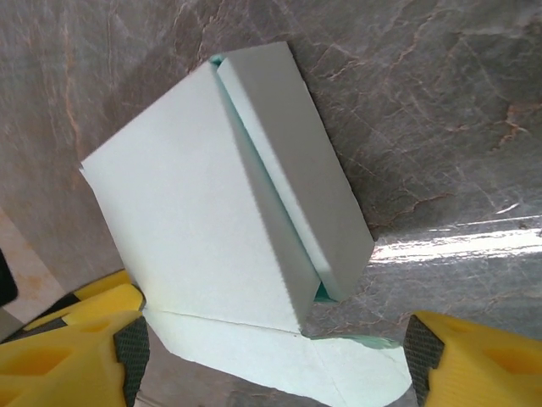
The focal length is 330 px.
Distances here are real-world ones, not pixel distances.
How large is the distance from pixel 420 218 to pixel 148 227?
13.1cm

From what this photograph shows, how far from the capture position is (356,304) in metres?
0.189

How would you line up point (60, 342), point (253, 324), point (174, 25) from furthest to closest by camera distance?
point (174, 25)
point (253, 324)
point (60, 342)

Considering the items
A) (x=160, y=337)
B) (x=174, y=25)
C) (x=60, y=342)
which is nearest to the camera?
(x=60, y=342)

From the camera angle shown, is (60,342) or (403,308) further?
(403,308)

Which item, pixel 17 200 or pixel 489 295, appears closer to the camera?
pixel 489 295

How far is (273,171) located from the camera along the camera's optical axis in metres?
0.112

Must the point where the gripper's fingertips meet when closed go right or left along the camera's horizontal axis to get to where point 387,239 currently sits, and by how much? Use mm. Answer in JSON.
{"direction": "right", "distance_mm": 53}

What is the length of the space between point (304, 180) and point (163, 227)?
0.257ft

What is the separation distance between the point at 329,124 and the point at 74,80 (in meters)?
0.208

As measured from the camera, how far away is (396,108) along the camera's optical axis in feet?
0.409

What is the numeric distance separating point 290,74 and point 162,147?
6.1 cm

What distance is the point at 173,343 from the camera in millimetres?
210

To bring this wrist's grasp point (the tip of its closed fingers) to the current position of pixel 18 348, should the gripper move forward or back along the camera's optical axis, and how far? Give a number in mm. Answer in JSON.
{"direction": "back", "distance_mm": 24}

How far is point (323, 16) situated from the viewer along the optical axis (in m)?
0.124

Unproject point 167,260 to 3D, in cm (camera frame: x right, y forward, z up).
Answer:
(-5.5, 16.9, -3.1)

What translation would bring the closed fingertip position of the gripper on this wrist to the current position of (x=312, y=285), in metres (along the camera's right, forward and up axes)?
(0.014, 0.027, 0.004)

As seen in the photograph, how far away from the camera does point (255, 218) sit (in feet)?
0.380

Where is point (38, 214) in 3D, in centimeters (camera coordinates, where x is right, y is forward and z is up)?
(-34.0, 47.2, -1.9)

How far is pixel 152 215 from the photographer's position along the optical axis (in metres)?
0.164

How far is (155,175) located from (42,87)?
0.209 meters

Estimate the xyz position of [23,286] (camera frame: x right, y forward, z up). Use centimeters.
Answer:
(-49.4, 64.5, -16.8)

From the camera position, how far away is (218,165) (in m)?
0.120

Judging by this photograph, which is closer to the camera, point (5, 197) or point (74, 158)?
point (74, 158)

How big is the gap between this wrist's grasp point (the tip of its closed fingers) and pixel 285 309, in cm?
2.7

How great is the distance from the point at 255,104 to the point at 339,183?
2.18 inches

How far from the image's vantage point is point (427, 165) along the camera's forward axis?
128mm
